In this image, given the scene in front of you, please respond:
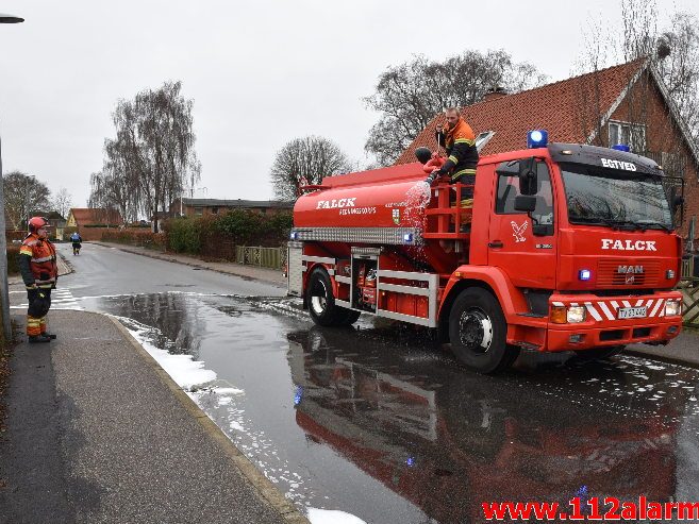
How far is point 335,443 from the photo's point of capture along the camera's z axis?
4990 mm

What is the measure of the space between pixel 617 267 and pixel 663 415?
166 centimetres

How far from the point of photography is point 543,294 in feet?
21.8

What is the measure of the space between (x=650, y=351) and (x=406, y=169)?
171 inches

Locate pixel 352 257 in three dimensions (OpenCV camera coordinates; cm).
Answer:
(5, -7, 1006)

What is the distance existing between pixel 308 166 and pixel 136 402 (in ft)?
180

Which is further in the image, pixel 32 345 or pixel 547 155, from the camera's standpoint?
pixel 32 345

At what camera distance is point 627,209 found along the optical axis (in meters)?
6.93

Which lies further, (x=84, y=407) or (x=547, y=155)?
(x=547, y=155)

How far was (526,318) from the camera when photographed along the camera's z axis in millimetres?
6649

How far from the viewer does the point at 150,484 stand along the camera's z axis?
156 inches

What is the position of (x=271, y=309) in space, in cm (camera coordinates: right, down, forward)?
(-175, 108, 1372)

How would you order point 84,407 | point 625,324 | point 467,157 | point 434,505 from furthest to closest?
point 467,157
point 625,324
point 84,407
point 434,505

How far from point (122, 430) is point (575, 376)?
5.13 m

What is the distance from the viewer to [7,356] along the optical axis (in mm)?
7801

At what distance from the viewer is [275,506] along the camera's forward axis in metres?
3.60

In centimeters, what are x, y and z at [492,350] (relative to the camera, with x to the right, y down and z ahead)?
(167, 104, 711)

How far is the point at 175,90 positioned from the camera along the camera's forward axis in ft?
169

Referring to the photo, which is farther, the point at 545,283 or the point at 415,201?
the point at 415,201

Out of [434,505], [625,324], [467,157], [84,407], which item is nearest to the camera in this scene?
[434,505]

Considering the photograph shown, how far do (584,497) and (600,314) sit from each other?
295cm

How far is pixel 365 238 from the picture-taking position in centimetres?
947

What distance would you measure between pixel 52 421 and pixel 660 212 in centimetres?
686
